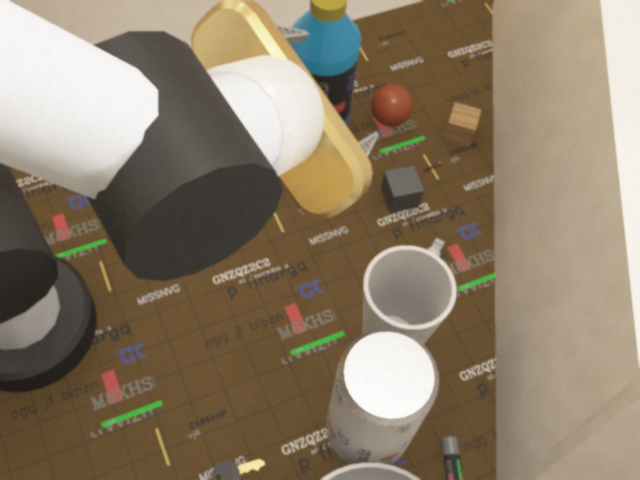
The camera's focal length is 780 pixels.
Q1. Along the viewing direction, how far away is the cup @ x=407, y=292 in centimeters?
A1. 62.2 cm

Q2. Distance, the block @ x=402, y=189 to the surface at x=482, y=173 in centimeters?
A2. 9.6 cm

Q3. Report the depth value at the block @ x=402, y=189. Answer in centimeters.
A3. 69.0 cm

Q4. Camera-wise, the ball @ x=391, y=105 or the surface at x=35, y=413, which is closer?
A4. the surface at x=35, y=413

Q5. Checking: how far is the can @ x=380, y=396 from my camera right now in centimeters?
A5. 49.7 cm

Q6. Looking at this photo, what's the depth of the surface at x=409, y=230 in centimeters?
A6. 70.2 cm

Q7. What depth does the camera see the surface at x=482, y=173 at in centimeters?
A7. 73.8 cm

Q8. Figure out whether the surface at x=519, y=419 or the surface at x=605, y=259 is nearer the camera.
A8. the surface at x=605, y=259

